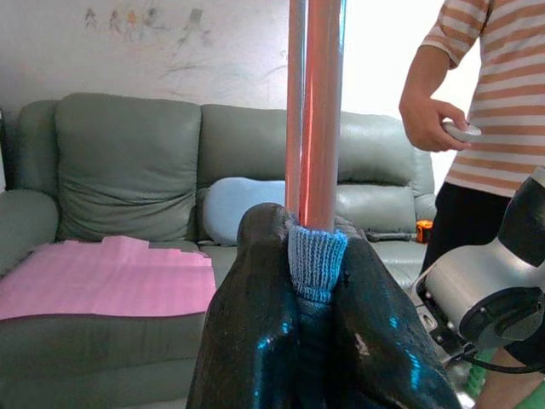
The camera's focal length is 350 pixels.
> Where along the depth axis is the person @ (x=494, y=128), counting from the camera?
It's about 0.728 metres away.
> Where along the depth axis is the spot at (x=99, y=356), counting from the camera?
It's about 0.891 metres away.
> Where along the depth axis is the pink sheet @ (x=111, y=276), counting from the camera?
It's about 0.985 metres away.
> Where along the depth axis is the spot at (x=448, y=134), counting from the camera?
It's about 0.694 metres away.
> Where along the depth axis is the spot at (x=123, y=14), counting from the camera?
It's about 1.412 metres away.
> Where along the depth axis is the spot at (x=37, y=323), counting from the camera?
It's about 0.819 metres away.
